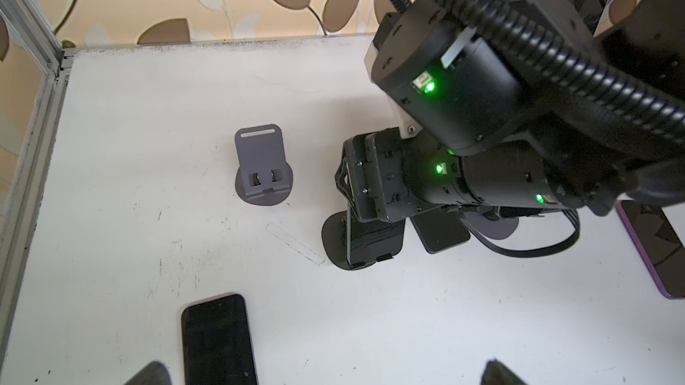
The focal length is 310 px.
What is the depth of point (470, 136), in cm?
14.0
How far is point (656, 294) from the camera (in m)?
0.433
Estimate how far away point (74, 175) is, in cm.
42.7
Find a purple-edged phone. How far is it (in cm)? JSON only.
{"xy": [678, 279], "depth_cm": 44.0}
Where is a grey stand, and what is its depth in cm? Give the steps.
Location: (264, 176)
Opposite edges: (263, 125), (264, 205)
Size in the image = √((264 − 263)² + (205 − 125)²) = 80 px
True size ≈ 11.0 cm
Depth = focal length × true size / size in the image = 310 × 11.0 / 80 = 42.6 cm
